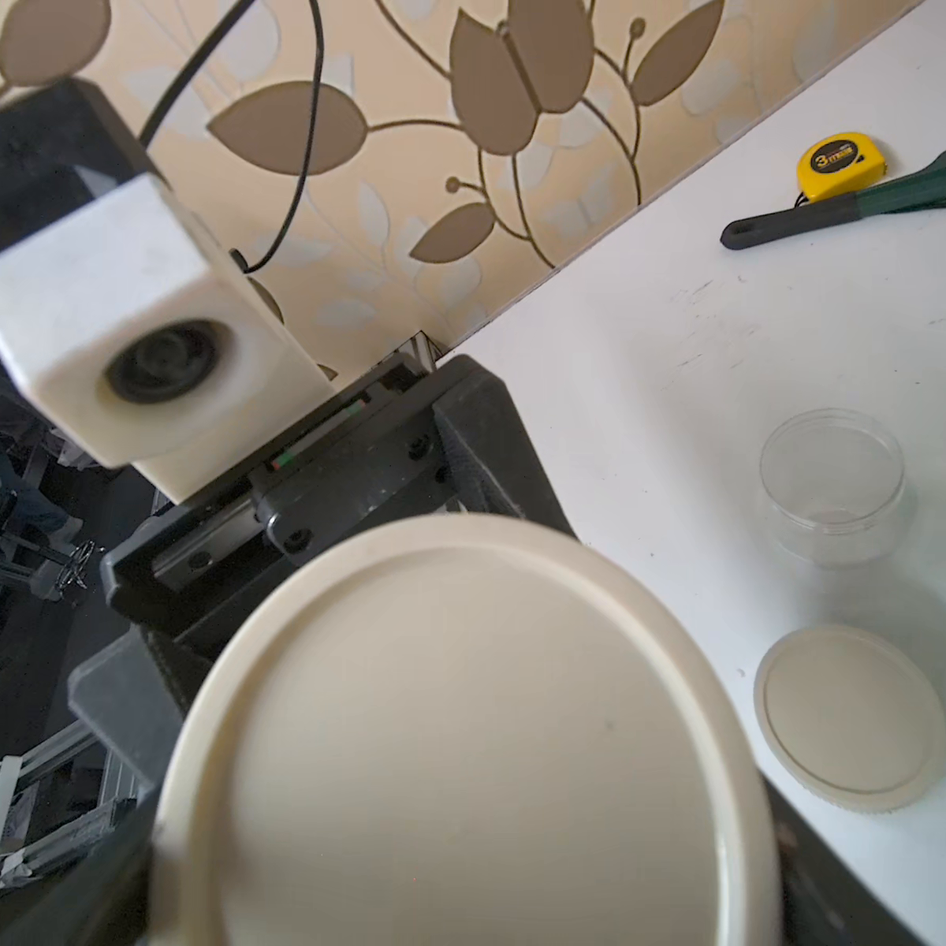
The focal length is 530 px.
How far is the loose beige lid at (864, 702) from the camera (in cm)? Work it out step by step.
Real size ≈ 7.8 cm
Edges: (792, 775), (909, 659)
Apparent size = √((909 − 792)² + (775 − 659)²) = 165 px
Distance from the camera = focal length × real size / apparent size = 530 × 7.8 / 165 = 25.1 cm
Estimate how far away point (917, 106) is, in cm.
46.8
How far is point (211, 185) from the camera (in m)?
0.568
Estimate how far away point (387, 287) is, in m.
0.693
